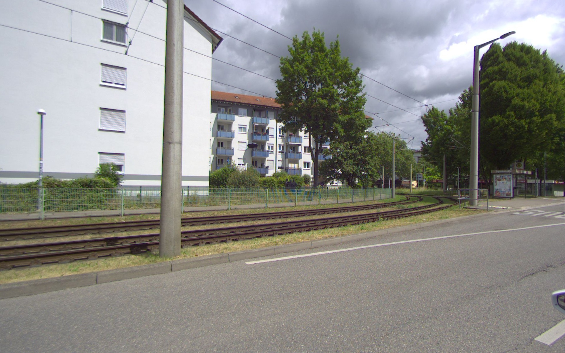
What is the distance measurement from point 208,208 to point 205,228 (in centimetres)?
594

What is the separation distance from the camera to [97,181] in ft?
44.6

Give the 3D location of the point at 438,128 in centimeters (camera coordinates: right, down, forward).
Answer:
(2716, -854, 5124)

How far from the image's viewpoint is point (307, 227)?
9.34m

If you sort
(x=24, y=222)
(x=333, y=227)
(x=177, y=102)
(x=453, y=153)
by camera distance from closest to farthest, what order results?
(x=177, y=102), (x=333, y=227), (x=24, y=222), (x=453, y=153)

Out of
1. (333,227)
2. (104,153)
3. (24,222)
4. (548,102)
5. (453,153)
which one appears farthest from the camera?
(453,153)

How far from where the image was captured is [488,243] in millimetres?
6929

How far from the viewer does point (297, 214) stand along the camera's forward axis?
44.5 ft

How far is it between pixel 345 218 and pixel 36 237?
942 centimetres

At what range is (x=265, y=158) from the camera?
50.1 metres

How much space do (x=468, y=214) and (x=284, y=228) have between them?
8677 mm

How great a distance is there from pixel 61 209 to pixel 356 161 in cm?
2848

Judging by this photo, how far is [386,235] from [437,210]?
8195 millimetres

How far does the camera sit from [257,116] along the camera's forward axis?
158 ft

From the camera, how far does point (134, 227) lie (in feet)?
30.1

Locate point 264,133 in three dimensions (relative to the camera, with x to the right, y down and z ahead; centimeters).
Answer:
(-333, -721, 4863)

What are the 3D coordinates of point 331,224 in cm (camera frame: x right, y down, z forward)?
(161, 151, 988)

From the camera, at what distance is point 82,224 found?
32.1ft

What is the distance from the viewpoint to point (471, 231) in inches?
343

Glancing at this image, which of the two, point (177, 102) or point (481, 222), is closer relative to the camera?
point (177, 102)

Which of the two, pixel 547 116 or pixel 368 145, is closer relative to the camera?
pixel 547 116

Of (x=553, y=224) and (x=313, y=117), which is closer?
(x=553, y=224)

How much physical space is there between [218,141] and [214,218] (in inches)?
1529
